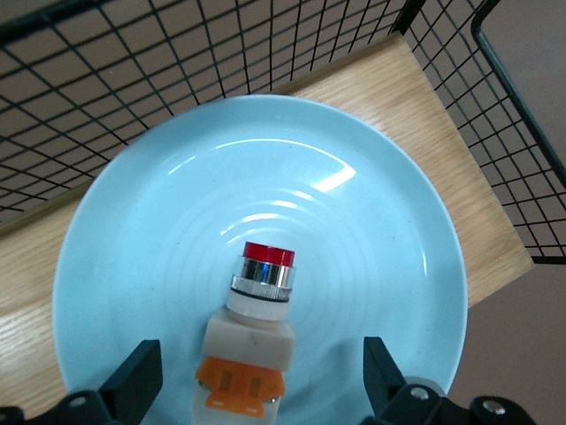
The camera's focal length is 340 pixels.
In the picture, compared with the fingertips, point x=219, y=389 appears lower.
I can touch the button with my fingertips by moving 0.1 inches to the left, 0.5 inches up and 0.1 inches back.
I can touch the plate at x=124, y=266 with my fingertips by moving 2.8 inches to the left, 1.4 inches up and 0.4 inches forward.
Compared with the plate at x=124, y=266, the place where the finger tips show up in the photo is lower.
